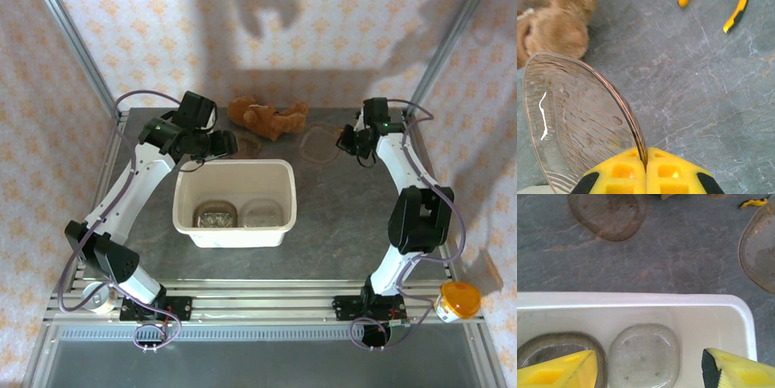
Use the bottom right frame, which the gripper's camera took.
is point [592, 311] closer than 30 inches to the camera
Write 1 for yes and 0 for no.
1

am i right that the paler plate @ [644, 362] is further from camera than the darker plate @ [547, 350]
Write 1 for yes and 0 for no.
1

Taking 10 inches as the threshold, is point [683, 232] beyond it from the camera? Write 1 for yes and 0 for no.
1

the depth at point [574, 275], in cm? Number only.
33.5

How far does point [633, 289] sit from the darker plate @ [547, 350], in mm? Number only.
180

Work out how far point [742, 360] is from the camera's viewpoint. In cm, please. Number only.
7.6

